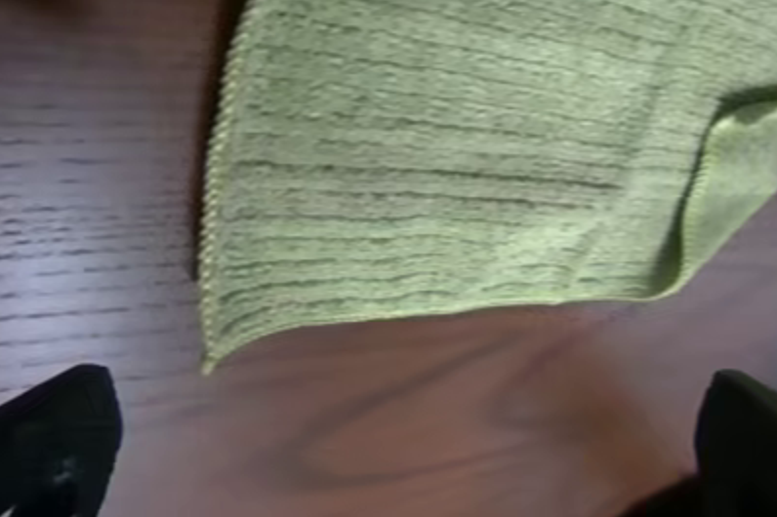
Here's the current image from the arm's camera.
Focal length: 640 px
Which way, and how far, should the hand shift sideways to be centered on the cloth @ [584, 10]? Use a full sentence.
The lateral shift required before the jaws line up with the cloth is 0.05 m to the right.

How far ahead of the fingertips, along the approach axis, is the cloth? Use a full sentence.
Looking down the gripper's axis, the fingertips are behind the cloth by 0.12 m.

